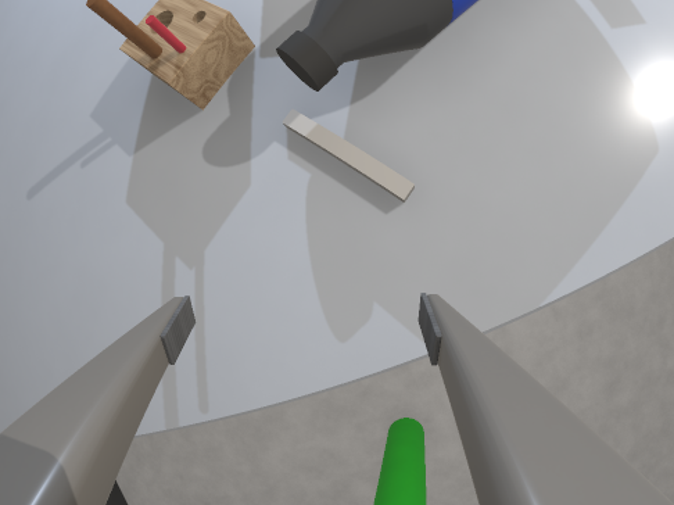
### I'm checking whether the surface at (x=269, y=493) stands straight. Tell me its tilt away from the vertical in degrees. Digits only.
90

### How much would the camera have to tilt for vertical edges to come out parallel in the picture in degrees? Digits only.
78

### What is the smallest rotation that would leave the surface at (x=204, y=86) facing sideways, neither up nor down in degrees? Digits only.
0

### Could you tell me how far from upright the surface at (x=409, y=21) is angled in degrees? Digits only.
19

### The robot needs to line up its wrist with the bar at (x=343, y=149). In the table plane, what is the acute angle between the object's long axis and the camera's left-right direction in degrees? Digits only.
36

